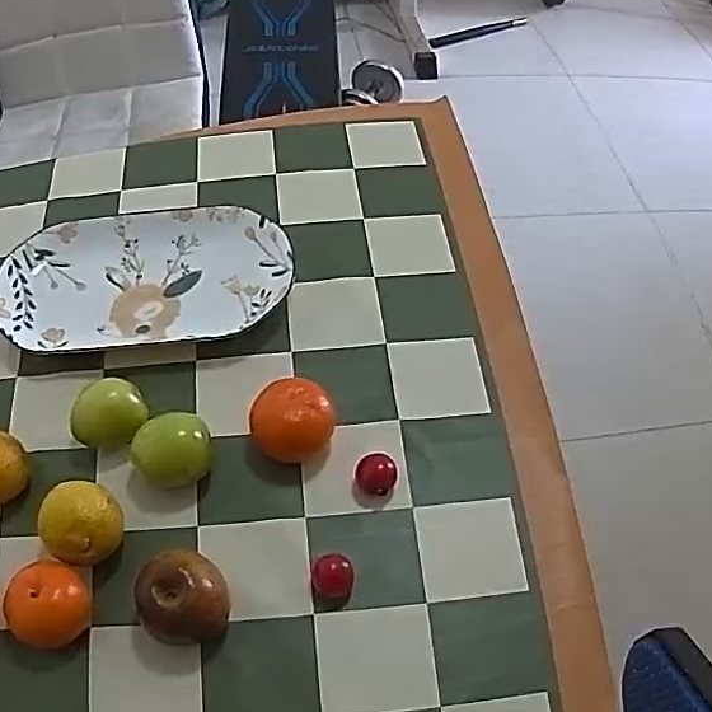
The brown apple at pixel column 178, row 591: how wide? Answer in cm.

6 centimeters

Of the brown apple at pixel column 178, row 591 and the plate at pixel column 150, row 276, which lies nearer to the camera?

the brown apple

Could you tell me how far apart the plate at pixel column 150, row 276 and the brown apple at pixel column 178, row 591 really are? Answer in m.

0.32 meters

